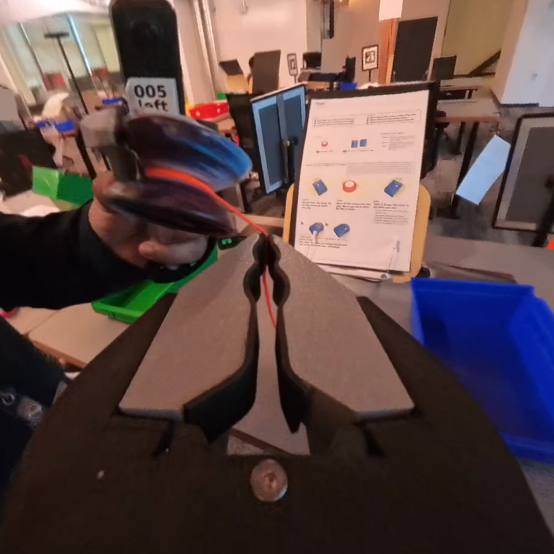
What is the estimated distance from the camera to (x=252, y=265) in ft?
0.363

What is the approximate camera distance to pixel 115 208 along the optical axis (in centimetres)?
12.8

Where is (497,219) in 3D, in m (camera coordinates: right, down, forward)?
(0.663, -0.178, 0.959)

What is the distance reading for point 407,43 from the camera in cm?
251.1

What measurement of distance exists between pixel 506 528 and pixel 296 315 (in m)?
0.058

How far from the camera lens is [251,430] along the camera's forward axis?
526 millimetres

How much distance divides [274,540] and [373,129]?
849 mm

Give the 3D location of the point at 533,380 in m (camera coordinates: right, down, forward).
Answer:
(0.436, 0.175, 0.554)

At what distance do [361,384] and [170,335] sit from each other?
0.159 ft

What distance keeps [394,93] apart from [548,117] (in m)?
0.393

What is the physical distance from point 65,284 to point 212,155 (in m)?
0.312

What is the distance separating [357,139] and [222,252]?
51.4cm

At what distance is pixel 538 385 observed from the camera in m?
0.543

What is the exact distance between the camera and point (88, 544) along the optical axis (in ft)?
0.143

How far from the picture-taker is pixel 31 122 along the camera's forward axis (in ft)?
12.096

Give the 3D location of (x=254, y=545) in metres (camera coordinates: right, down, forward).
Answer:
(-0.003, 0.037, 0.044)

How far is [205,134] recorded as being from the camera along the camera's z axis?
11.0 centimetres

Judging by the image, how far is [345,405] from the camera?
0.219 ft
